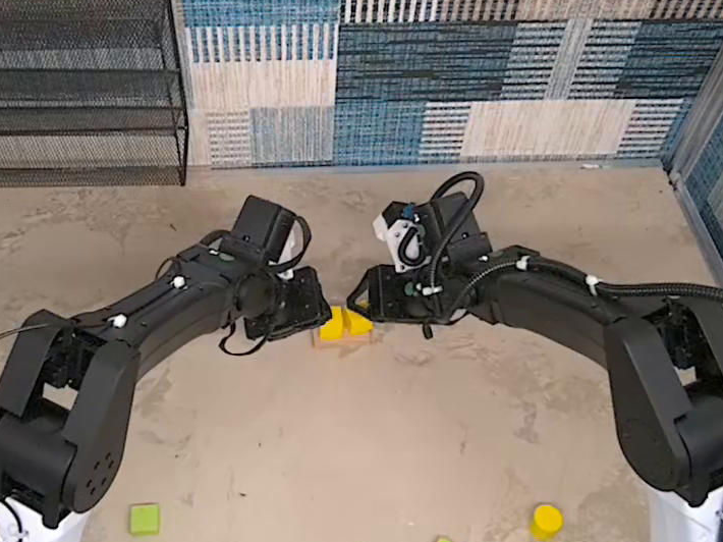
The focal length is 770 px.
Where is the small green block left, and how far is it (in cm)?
(145, 519), 87.3 cm
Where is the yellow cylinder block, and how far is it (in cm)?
(548, 519), 85.7 cm
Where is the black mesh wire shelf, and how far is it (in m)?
(25, 70), 1.122 m
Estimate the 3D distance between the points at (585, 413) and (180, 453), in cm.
50.3
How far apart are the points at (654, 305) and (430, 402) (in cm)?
42.4
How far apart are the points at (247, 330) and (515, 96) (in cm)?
57.4
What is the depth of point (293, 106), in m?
1.180
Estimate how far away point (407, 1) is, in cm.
104.7
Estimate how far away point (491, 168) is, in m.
1.255
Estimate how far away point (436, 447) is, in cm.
93.4
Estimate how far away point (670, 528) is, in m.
0.601
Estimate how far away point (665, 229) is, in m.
1.153
